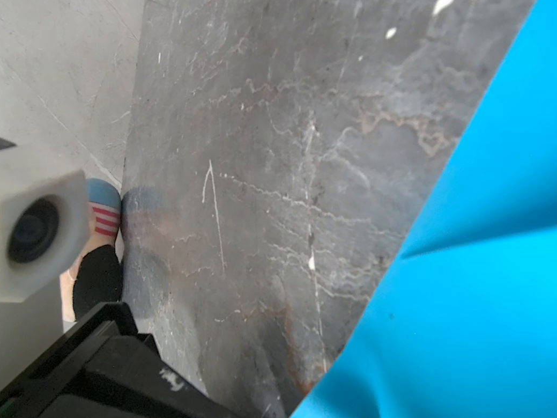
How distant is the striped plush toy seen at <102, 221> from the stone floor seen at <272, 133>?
about 39.7 centimetres
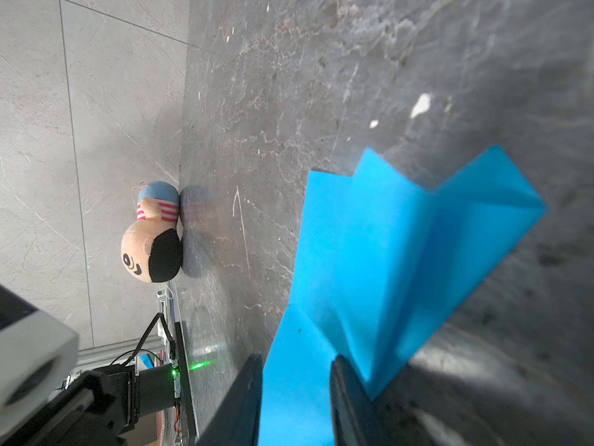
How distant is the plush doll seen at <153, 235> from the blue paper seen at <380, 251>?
about 44.1 centimetres
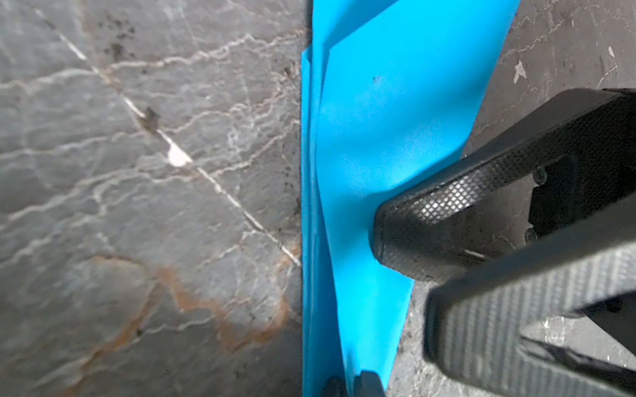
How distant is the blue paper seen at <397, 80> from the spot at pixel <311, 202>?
about 3.8 centimetres
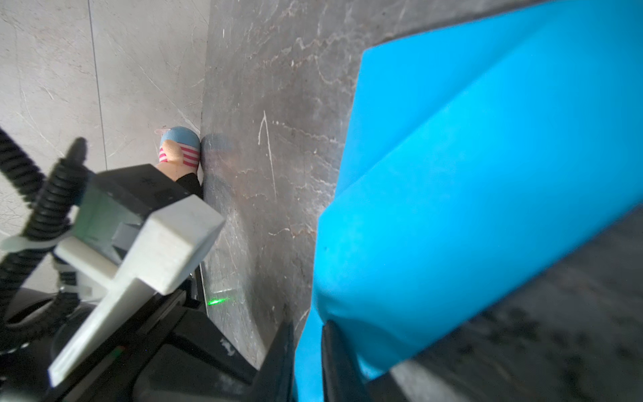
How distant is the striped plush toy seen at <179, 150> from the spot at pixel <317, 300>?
about 41.2 centimetres
